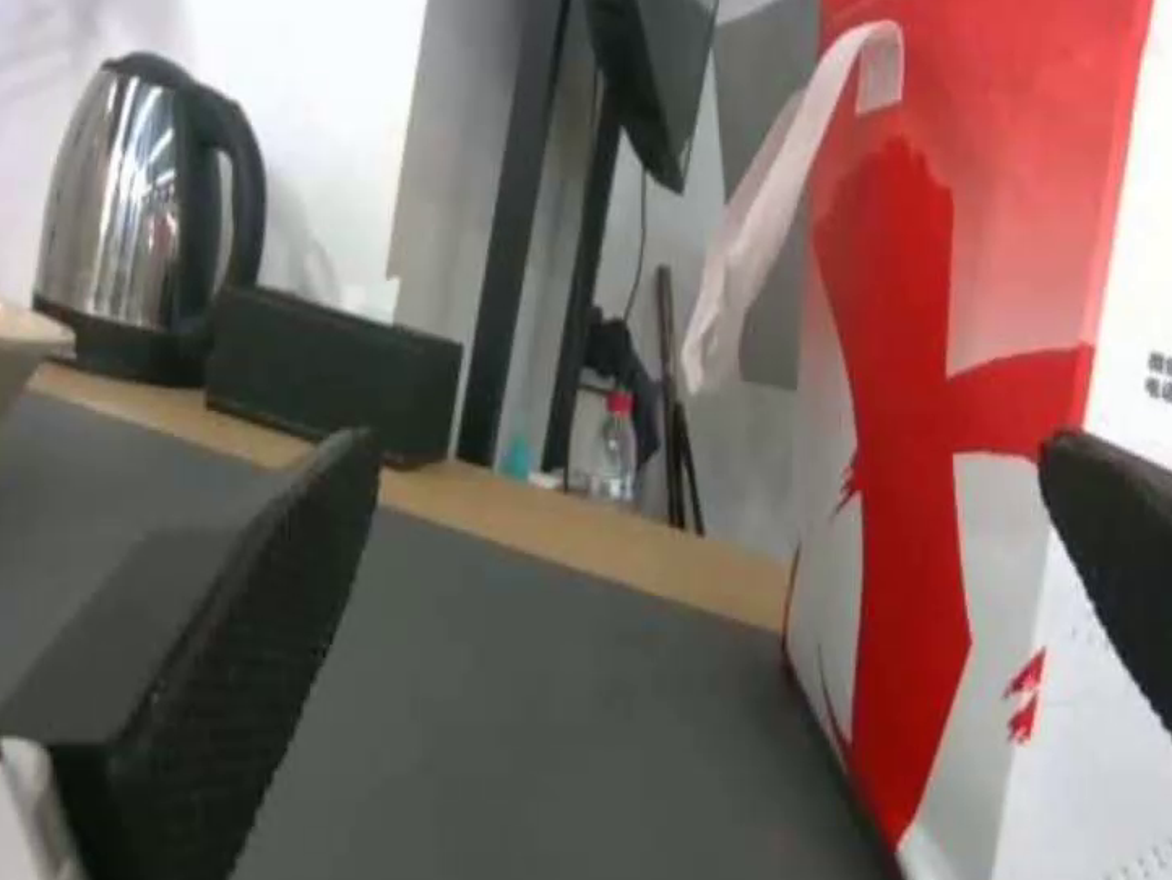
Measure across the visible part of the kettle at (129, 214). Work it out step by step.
Actual span: about 20.3 cm
Edge pixels: (47, 198), (262, 241)
Span in pixels = sqrt((262 - 47)^2 + (241 - 198)^2) = 219 px
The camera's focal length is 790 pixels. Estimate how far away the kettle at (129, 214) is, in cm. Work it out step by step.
Distance from the camera = focal length * actual span / span in pixels = 790 * 20.3 / 219 = 73.2 cm
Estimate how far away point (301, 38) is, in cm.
86.5
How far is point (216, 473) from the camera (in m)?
0.587
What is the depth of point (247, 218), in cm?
77.5
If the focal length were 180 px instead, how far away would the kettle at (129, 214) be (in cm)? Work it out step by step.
Distance from the camera = focal length * actual span / span in pixels = 180 * 20.3 / 219 = 16.7 cm
